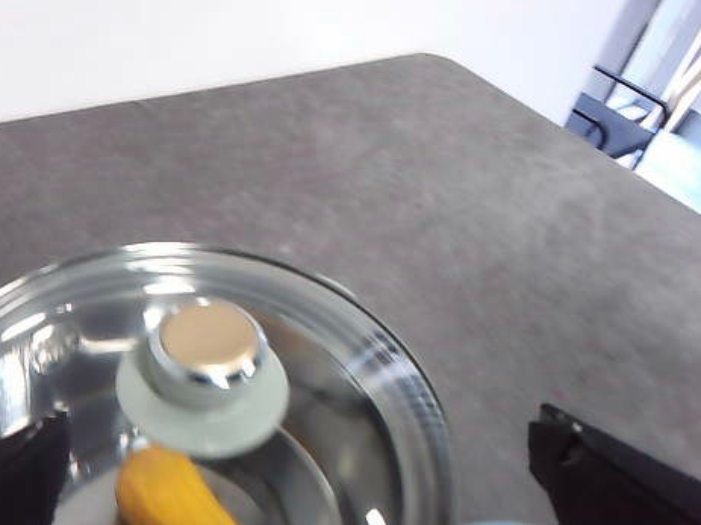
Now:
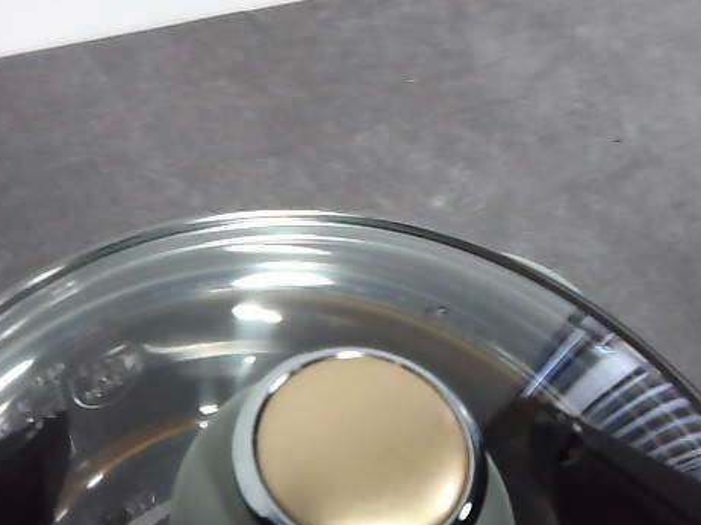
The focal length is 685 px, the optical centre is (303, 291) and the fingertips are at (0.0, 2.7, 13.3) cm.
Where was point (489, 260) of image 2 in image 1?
[302, 276]
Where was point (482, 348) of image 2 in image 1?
[289, 325]
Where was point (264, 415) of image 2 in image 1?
[165, 329]
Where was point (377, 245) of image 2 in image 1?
[229, 266]
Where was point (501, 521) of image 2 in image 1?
[277, 376]
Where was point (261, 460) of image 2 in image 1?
[165, 346]
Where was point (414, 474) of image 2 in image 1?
[232, 351]
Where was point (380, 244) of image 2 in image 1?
[231, 265]
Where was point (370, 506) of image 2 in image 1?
[212, 361]
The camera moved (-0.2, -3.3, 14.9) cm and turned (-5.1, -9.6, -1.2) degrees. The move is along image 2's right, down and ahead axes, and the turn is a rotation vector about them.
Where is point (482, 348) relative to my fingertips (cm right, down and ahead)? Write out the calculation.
Match in image 1: (289, 325)
Lens distortion: small
Without the rotation = (289, 325) rotated by (5.1, 9.6, 1.2) degrees = (404, 265)
Parallax in y = 265 − 348 = -83 px
Pixels from centre = 265 − 291 = -26 px
Depth = (focal length × move down − pixels from centre × move ahead) ÷ parallax = (685 × (-3.3) − (-26) × 14.9) ÷ (-83) = (-2260.5 − (-387.4)) ÷ (-83) = -1873.1 ÷ (-83) = 22.6 cm
Right of the camera = (x − centre x) × depth ÷ focal length = (482 − 303) × 22.6 ÷ 685 = 5.9 cm
Down from the camera = (y − centre y) × depth ÷ focal length = (348 − 291) × 22.6 ÷ 685 = 1.9 cm
From the fingertips = (right, down, depth) − fingertips = (5.9, 1.9, 22.6) − (0.0, 2.7, 13.3) = (5.9, -0.8, 9.3) cm
Between the fingers? no
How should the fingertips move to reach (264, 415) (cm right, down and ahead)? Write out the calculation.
Match in image 1: (165, 329)
Lens distortion: small
Without the rotation = (165, 329) rotated by (5.1, 9.6, 1.2) degrees = (282, 266)
Parallax in y = 266 − 415 = -149 px
Pixels from centre = 266 − 291 = -25 px
Depth = (focal length × move down − pixels from centre × move ahead) ÷ parallax = (685 × (-3.3) − (-25) × 14.9) ÷ (-149) = (-2260.5 − (-372.5)) ÷ (-149) = -1888 ÷ (-149) = 12.7 cm
Right of the camera = (x − centre x) × depth ÷ focal length = (264 − 303) × 12.7 ÷ 685 = -0.7 cm
Down from the camera = (y − centre y) × depth ÷ focal length = (415 − 291) × 12.7 ÷ 685 = 2.3 cm
From the fingertips = (right, down, depth) − fingertips = (-0.7, 2.3, 12.7) − (0.0, 2.7, 13.3) = (-0.7, -0.4, -0.6) cm
Between the fingers? yes
